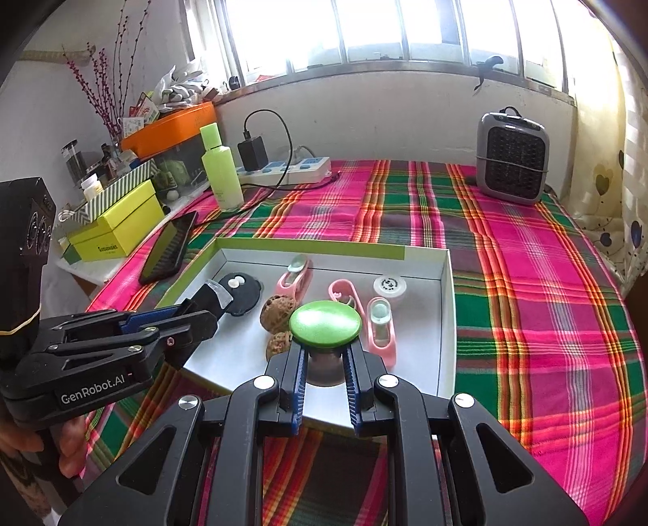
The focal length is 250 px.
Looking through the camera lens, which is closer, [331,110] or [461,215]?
[461,215]

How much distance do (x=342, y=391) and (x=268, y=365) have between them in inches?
3.27

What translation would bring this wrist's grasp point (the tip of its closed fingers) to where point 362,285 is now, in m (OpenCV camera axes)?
(0.035, -0.024, 0.090)

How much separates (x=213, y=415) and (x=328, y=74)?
0.624 m

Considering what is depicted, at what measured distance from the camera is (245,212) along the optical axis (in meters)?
0.383

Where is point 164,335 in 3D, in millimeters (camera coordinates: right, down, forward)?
(-86, 35, 114)

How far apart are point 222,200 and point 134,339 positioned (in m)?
0.334

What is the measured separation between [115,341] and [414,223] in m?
0.300

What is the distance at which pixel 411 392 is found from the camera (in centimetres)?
7.2

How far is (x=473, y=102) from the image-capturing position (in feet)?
1.228

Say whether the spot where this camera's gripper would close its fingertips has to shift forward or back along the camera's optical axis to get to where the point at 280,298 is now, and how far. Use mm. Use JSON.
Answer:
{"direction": "forward", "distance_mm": 60}

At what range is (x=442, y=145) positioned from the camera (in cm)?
47.0

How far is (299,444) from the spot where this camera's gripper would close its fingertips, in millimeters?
75

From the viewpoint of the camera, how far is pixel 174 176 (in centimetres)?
51.7

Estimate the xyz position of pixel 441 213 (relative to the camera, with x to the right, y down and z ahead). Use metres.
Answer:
(0.153, -0.075, 0.289)

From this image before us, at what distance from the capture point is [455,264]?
8.69 inches

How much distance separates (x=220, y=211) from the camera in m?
0.411

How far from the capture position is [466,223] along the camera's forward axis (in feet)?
0.874

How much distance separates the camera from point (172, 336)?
0.118 m

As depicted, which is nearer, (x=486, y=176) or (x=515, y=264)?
(x=515, y=264)

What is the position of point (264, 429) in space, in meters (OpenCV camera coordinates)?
(-0.018, 0.050, 0.066)

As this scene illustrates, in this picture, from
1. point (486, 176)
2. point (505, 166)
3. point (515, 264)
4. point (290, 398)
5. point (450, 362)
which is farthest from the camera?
point (486, 176)

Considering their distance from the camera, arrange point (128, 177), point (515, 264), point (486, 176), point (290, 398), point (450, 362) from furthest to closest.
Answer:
point (128, 177), point (486, 176), point (515, 264), point (450, 362), point (290, 398)

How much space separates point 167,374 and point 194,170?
0.552 m

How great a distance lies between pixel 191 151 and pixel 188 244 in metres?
0.347

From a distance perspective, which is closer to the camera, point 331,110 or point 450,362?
point 450,362

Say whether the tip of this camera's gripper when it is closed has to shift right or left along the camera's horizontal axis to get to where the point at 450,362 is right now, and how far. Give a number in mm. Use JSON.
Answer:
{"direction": "right", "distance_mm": 74}
